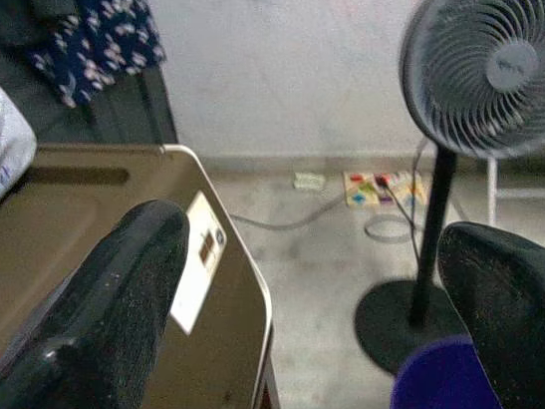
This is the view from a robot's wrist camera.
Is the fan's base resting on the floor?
Yes, its round black base is on the floor.
What's the distance to the spot at [371, 186] from the camera position? Round it.
145 cm
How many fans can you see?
One fan.
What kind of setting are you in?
Indoors, in a room with a pale wall and floor.
